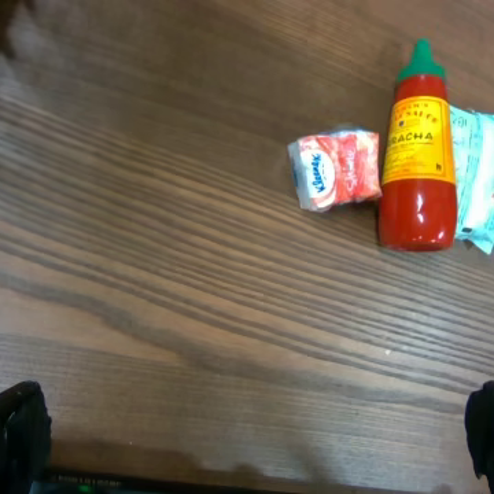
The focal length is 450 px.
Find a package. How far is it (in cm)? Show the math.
Pixel: (335, 165)
Opposite edges: (293, 178), (377, 161)
Span in the image = √((377 − 293)² + (178 − 161)²) = 86 px
Real span ≈ 6.7 cm
Distance = focal length × real span / span in the image = 450 × 6.7 / 86 = 35.1 cm
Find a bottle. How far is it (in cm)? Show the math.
Pixel: (417, 203)
Opposite edges: (387, 144), (452, 144)
Span in the image = 452 − 387 = 65 px
Real span ≈ 4.9 cm
Distance = focal length × real span / span in the image = 450 × 4.9 / 65 = 33.9 cm
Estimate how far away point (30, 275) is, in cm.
29.9
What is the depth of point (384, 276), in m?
0.39
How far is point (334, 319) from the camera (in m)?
0.37
